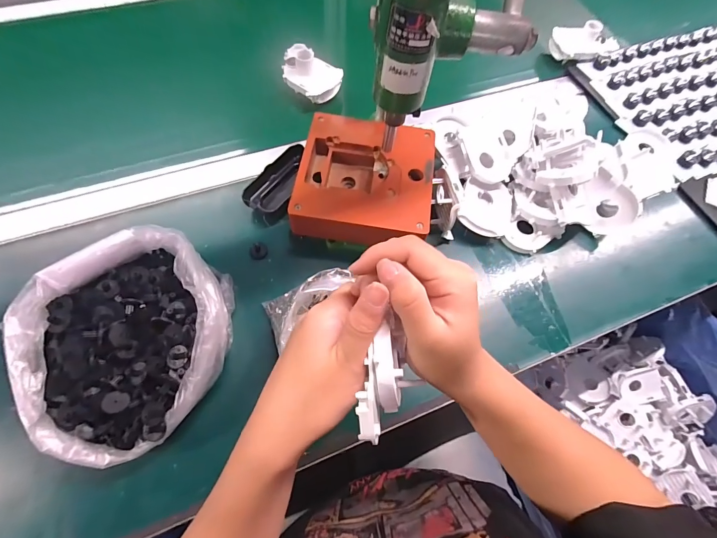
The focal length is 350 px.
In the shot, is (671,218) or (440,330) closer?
(440,330)

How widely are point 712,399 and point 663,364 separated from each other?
8.2 cm

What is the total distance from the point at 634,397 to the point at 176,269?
78.6cm

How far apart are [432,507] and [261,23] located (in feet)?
6.397

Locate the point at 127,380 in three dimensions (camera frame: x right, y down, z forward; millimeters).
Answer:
(-206, 99, 310)

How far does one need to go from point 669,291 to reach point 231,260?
0.538m

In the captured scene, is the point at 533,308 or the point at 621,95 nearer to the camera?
the point at 533,308

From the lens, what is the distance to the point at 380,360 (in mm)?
202

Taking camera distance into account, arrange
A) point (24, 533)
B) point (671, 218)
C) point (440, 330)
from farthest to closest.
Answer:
point (671, 218) > point (24, 533) > point (440, 330)

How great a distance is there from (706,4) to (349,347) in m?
1.734

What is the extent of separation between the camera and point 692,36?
0.604m

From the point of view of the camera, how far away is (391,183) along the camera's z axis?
39.0cm

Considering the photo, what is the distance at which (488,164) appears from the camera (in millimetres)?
447

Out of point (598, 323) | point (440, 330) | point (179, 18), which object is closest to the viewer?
point (440, 330)

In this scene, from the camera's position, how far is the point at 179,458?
328mm

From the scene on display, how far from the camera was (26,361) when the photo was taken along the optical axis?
0.925ft

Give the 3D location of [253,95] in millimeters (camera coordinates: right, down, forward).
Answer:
(-542, -900, 1805)

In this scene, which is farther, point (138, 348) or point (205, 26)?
point (205, 26)

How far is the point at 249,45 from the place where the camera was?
1.676 m

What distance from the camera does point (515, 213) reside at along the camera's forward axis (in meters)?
0.437

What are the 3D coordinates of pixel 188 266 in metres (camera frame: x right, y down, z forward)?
(-0.167, -0.003, 0.341)

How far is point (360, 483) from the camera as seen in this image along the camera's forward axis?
16.31 inches

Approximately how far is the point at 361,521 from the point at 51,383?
29.9 cm
